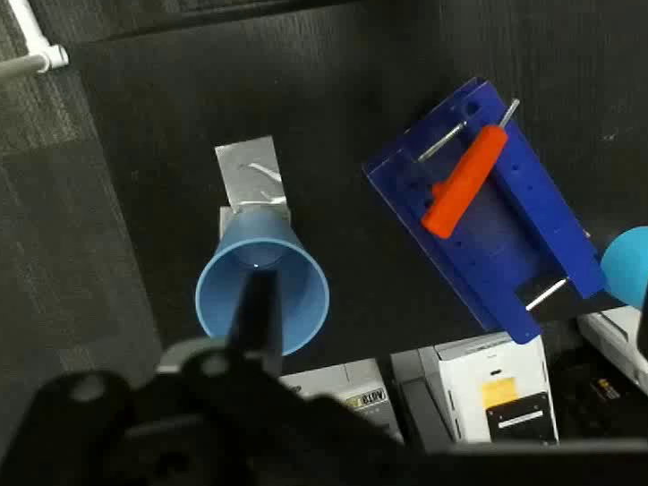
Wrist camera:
How far is the blue box @ (555, 208) from me, looking through this camera (millimeters)? Tell me briefly.

About 548 mm from the camera.

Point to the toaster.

I can't spot any toaster.

Measure how far pixel (456, 200) and pixel (292, 20) are from each other. (Unit: millimeters) Tell me briefly.

roughly 195 mm

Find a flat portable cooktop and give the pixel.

This photo doesn't show any flat portable cooktop.

